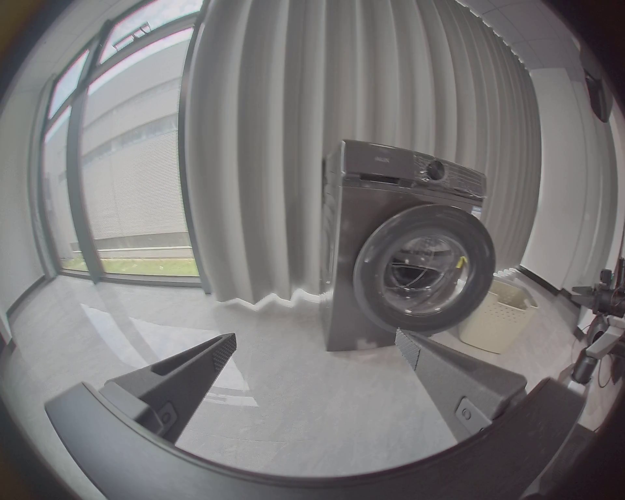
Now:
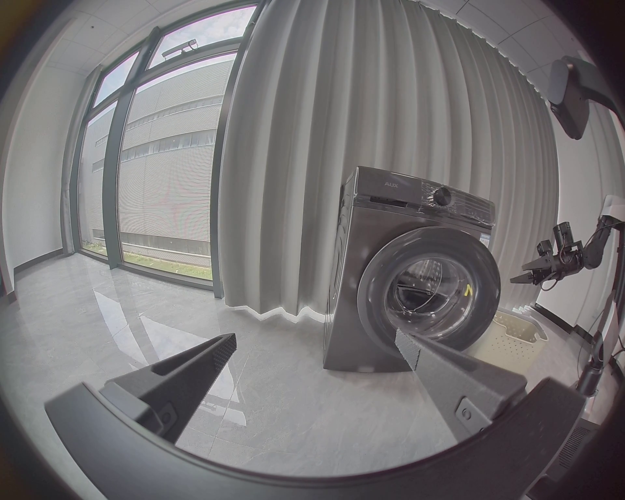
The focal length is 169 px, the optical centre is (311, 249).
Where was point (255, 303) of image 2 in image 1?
[247, 294]
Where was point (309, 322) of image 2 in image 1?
[305, 305]
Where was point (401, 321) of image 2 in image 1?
[399, 298]
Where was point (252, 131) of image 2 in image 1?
[219, 111]
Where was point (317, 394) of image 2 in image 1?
[324, 377]
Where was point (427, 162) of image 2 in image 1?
[411, 132]
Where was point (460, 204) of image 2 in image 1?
[453, 177]
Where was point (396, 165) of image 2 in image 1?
[378, 136]
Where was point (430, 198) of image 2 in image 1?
[423, 173]
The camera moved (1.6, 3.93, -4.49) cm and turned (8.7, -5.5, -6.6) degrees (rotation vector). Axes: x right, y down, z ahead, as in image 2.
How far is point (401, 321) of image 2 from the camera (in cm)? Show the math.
Match in image 1: (399, 298)
Lens distortion: too large to triangulate
Depth ≈ 58.8 cm
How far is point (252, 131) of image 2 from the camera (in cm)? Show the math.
Match in image 1: (219, 111)
Lens distortion: too large to triangulate
Depth ≈ 77.8 cm
